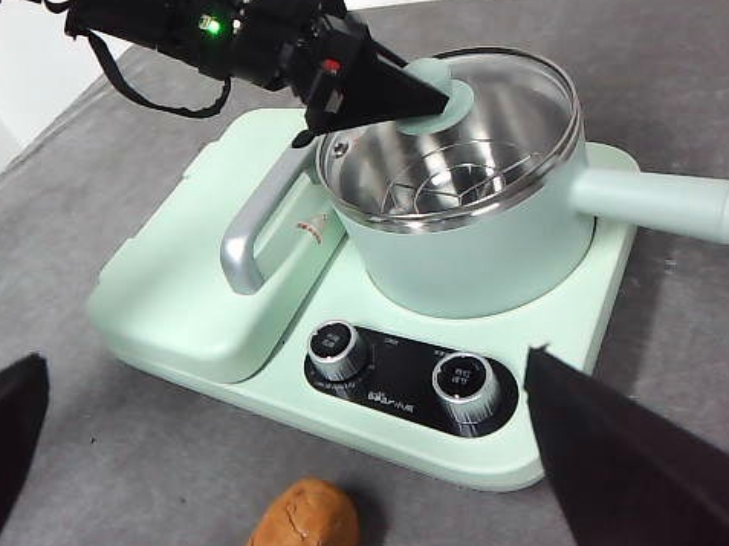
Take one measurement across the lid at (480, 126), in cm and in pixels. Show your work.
Actual size ≈ 15.2 cm
Edge pixels: (330, 189), (573, 88)
Size in pixels = sqrt((573 - 330)^2 + (189 - 88)^2) = 263 px
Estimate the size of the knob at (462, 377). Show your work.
Actual size ≈ 3.9 cm
Edge pixels: (450, 353), (483, 419)
Size in pixels = sqrt((483 - 450)^2 + (419 - 353)^2) = 74 px
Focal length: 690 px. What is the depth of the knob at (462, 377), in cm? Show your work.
Distance = focal length * actual size / size in pixels = 690 * 3.9 / 74 = 36.4 cm
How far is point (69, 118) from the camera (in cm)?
103.0
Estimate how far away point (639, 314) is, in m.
0.44
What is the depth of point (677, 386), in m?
0.40
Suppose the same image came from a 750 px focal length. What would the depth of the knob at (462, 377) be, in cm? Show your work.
Distance = focal length * actual size / size in pixels = 750 * 3.9 / 74 = 39.5 cm
